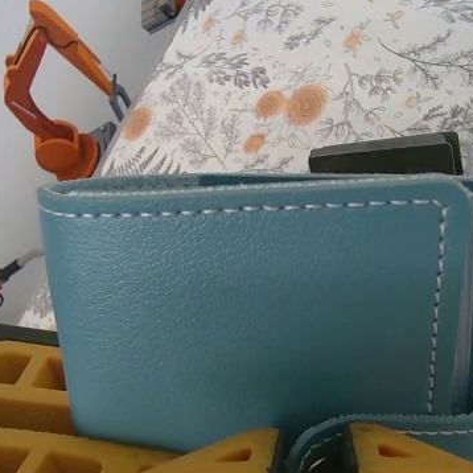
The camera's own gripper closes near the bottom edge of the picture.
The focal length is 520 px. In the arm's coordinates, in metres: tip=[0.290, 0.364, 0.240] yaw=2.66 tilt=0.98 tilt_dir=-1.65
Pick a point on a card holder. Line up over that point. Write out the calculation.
Card holder: at (258, 304)
Spot straight below the gripper: (315, 452)
Offset right in the image ~ 0.004 m
Offset up in the image ~ 0.020 m
Image right, in the arm's axes = (cos(yaw), sin(yaw)) = (cos(2.66), sin(2.66)) = (-0.886, 0.463)
Image up, in the arm's axes = (-sin(yaw), cos(yaw)) = (-0.463, -0.886)
Move = offset right * image right + offset up * image up = 0.004 * (-0.886, 0.463) + 0.020 * (-0.463, -0.886) = (-0.013, -0.016) m
Goal = tip + move = (0.290, 0.364) + (-0.013, -0.016) = (0.277, 0.348) m
Length of the move = sqrt((-0.013)**2 + (-0.016)**2) = 0.021 m
Lined up before the move (within 0.02 m)? 0.021 >= 0.02, so no
